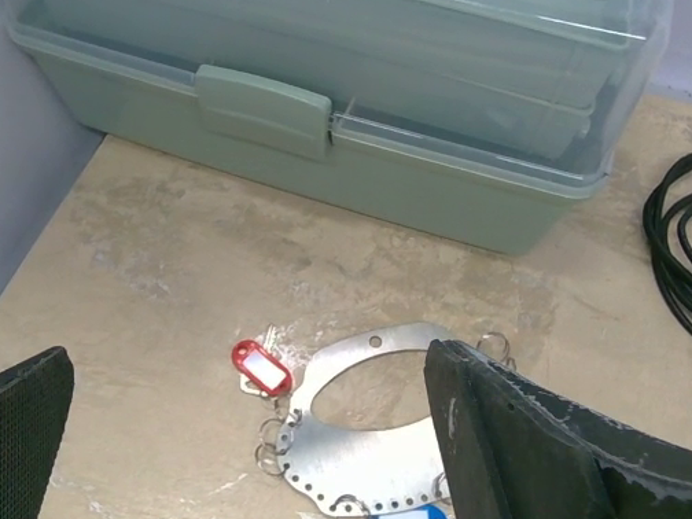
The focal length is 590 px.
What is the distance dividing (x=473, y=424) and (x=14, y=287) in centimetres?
41.7

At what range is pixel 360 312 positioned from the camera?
1.434 feet

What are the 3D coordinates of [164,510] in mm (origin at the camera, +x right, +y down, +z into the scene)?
(-115, 158, 363)

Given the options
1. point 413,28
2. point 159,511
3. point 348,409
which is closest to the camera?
point 413,28

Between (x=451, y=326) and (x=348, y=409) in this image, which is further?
(x=451, y=326)

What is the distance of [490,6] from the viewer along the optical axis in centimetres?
29.6

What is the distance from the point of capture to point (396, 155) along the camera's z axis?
378 millimetres

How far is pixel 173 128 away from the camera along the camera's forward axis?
44.7 cm

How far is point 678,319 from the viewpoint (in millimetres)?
447

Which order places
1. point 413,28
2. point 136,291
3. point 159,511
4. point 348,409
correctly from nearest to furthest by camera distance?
point 413,28 → point 159,511 → point 348,409 → point 136,291

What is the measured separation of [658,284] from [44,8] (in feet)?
1.606

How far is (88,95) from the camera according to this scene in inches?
17.58

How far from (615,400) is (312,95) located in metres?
0.287

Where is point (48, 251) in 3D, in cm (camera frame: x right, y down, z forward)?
(-23.6, -0.6, 44.5)

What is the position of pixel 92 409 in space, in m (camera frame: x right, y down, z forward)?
(-0.174, 0.103, 0.389)

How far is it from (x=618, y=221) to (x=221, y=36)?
33.8 centimetres

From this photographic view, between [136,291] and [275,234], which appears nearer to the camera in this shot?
[136,291]

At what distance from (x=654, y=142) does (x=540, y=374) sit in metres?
0.248

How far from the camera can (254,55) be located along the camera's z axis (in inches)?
14.54

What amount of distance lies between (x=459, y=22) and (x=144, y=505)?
0.339 m

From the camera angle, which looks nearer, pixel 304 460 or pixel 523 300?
pixel 304 460

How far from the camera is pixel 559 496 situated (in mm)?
84

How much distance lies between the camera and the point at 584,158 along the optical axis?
0.350 meters
